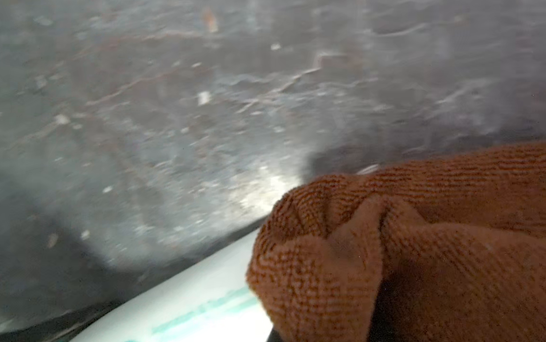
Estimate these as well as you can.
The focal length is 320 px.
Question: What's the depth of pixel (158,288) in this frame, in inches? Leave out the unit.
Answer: 5.4

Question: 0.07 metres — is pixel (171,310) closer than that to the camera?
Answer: No.

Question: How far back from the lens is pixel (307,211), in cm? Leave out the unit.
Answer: 9.8

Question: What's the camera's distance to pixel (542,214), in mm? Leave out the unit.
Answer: 81

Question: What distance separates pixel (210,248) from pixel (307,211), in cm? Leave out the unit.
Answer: 5.6

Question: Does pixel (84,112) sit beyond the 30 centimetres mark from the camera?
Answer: No.

